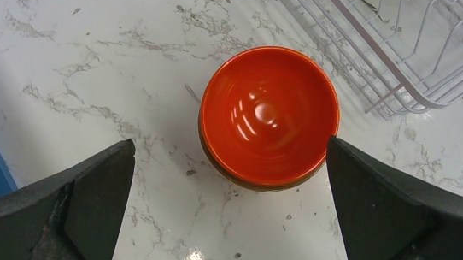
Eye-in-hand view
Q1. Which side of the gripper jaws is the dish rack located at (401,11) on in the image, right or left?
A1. right

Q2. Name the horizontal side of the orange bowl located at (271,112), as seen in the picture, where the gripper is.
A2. left

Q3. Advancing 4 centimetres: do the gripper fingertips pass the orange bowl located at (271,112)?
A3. No.

